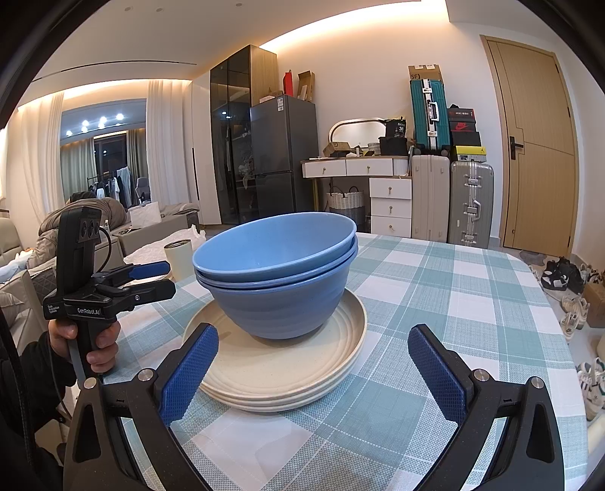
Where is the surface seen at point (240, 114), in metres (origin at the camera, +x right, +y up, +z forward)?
(-0.874, 1.760, 2.274)

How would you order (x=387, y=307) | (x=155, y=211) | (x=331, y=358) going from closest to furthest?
(x=331, y=358)
(x=387, y=307)
(x=155, y=211)

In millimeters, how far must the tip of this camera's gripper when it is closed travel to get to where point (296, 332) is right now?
84

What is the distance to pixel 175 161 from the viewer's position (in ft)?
9.14

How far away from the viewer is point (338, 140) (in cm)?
212.9

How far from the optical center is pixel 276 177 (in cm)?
216.0

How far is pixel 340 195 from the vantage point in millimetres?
1945

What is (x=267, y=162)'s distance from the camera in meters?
2.16

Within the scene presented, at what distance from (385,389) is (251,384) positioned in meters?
0.12

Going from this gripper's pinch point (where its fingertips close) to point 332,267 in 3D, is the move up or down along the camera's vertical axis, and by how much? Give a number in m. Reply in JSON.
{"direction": "up", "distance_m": 0.032}

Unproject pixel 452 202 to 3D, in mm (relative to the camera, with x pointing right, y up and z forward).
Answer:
(1032, 433, 1455)

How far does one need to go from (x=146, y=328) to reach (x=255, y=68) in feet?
9.46

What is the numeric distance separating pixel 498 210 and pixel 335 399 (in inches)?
91.93

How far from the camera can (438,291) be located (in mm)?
339

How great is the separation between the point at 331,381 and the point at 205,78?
3.73m

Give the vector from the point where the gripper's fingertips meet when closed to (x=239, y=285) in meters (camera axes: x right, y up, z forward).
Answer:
(-0.054, 0.019, 0.032)

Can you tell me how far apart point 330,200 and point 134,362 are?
1.97 m

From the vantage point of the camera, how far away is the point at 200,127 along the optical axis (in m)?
2.58

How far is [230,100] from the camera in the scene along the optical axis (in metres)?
2.26

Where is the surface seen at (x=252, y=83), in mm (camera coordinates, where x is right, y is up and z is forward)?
(-686, 2006, 1979)

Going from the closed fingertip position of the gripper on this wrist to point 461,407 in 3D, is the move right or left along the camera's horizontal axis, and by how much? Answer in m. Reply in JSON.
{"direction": "right", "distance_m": 0.049}

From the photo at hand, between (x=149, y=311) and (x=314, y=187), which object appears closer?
(x=149, y=311)

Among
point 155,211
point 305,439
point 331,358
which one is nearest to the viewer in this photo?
point 305,439

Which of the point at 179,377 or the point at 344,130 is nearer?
the point at 179,377

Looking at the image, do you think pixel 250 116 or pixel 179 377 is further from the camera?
pixel 250 116

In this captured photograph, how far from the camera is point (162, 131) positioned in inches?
97.09

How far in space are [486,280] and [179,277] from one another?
2.406 feet
